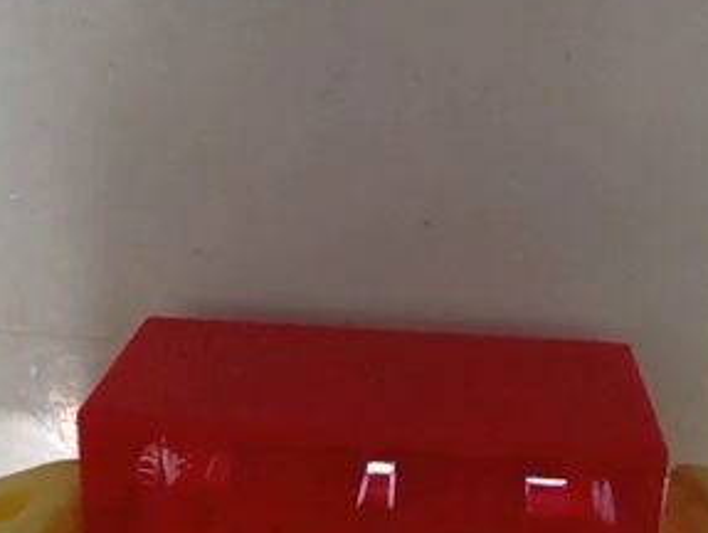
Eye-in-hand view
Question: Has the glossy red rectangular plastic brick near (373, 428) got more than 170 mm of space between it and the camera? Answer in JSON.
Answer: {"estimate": false}

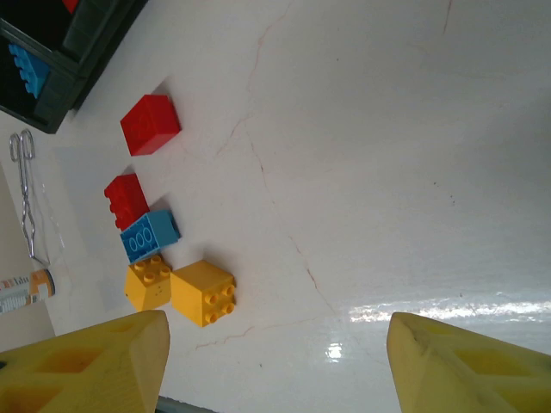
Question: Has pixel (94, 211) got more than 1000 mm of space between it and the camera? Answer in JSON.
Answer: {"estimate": false}

